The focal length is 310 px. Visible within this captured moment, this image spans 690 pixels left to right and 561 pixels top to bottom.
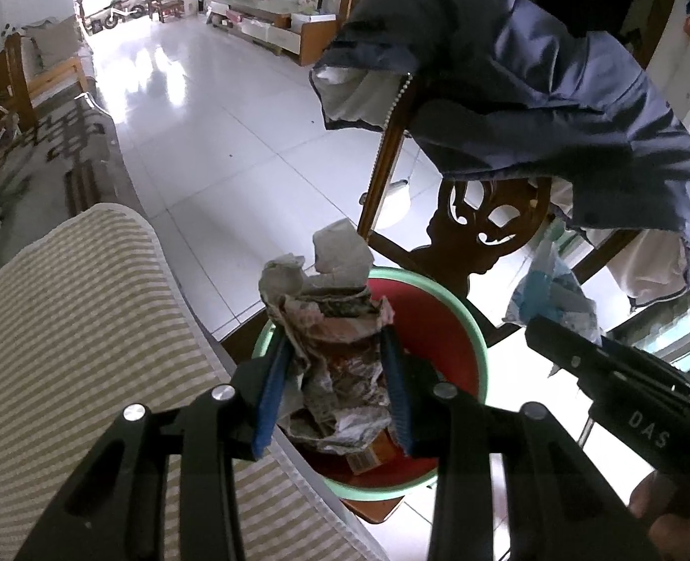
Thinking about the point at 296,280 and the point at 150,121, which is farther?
the point at 150,121

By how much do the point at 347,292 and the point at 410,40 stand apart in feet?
1.173

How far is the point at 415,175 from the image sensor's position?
144.4cm

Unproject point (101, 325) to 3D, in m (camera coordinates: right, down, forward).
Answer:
(-0.194, 0.041, 0.187)

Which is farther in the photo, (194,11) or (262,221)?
(194,11)

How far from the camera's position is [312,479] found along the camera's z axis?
0.176 m

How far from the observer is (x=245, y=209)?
3.932 feet

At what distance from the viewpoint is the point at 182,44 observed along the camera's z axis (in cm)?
212.0

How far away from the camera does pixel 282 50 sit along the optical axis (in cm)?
203.0

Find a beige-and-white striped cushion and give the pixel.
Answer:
(70, 343)

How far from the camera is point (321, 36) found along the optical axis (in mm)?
1802

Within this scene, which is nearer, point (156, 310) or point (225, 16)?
point (156, 310)

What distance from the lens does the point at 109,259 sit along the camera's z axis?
0.214m

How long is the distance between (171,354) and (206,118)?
5.835 ft

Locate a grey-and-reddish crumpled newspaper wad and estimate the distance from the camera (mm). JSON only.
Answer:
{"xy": [334, 358], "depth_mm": 110}

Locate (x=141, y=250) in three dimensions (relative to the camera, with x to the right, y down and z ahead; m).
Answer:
(-0.183, -0.024, 0.231)

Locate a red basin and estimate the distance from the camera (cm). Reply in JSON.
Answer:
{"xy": [445, 338], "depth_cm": 35.5}

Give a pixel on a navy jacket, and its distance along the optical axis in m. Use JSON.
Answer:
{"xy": [540, 73], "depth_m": 0.212}

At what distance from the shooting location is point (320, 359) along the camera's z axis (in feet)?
0.352

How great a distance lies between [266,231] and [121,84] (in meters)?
2.206

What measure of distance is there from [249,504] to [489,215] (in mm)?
475
